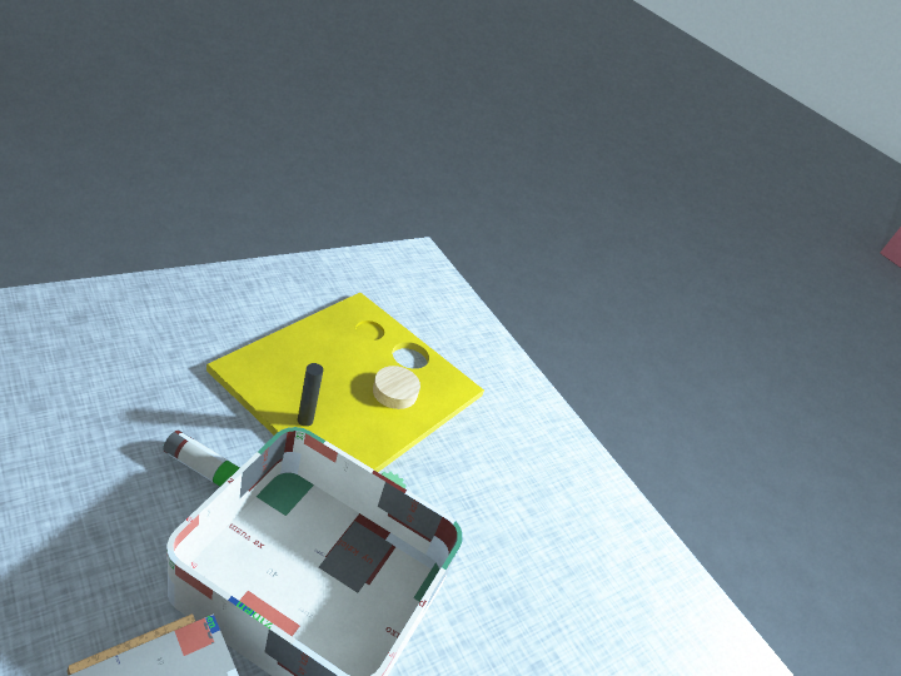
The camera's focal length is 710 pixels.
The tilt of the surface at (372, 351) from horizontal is 0 deg.
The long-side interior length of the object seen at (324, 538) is 0.142 metres.
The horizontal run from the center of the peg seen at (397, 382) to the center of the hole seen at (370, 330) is 0.079 metres.
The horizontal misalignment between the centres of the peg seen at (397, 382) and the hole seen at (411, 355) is 0.052 metres.
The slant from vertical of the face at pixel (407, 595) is 90 deg.
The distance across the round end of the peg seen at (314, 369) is 0.013 metres.
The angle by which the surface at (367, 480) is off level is 89 deg.
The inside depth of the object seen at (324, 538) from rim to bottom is 0.049 metres.
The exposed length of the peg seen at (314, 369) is 0.058 metres.
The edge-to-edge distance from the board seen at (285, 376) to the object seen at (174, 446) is 0.042 metres.
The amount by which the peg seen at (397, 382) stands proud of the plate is 0.012 metres.
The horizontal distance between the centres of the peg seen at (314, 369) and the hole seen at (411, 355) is 0.129 metres.
